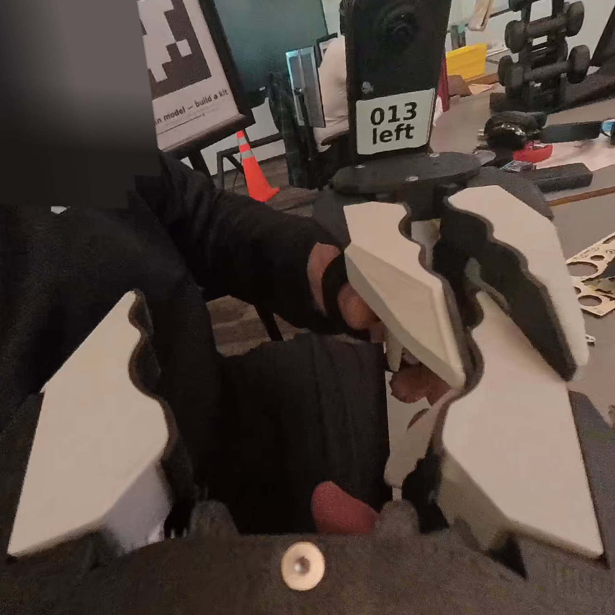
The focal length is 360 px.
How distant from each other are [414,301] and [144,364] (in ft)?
0.250

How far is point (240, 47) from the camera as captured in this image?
320.6cm

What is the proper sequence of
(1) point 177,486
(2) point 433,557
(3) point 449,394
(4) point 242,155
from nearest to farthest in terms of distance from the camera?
(2) point 433,557, (1) point 177,486, (3) point 449,394, (4) point 242,155

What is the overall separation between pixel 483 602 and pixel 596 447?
0.141ft

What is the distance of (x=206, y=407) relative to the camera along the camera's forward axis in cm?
33.7

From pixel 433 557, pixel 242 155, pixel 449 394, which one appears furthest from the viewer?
pixel 242 155

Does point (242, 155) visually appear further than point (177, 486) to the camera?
Yes

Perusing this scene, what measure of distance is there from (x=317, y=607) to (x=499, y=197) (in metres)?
0.152

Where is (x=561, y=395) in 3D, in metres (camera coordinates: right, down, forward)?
(0.057, 0.020, 0.082)

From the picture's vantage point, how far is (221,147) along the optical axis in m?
4.790

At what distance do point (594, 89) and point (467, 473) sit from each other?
123.7 cm

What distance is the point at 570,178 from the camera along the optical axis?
1.954 ft

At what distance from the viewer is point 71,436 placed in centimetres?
7.1

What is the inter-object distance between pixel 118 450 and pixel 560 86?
49.15 inches

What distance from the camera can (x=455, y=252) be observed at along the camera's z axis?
0.540 ft

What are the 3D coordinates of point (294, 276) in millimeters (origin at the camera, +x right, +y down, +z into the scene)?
(-11, -27, 320)

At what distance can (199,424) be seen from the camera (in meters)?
0.326

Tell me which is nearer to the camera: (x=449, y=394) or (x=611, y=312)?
(x=449, y=394)

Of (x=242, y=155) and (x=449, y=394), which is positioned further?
(x=242, y=155)

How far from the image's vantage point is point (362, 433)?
1.136 ft

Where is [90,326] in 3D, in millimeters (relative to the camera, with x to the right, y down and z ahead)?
(-161, 14, 269)

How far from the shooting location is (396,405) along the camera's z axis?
1.174 feet

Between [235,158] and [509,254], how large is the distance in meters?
4.580
